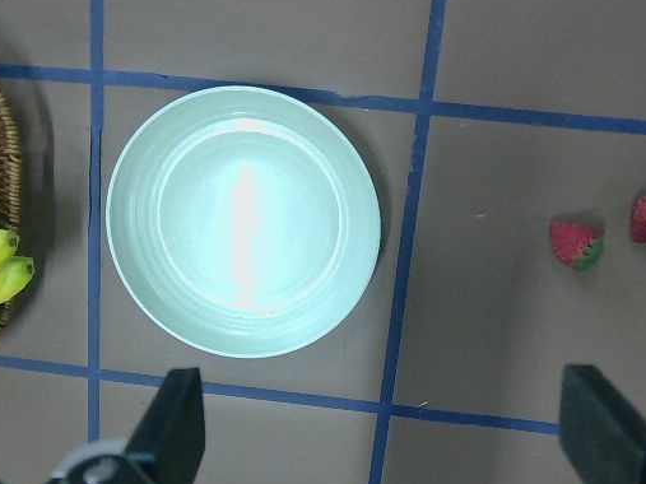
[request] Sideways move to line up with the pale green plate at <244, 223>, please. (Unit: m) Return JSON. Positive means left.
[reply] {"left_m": 0.088}
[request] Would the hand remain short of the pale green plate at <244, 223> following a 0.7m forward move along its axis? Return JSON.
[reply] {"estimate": false}
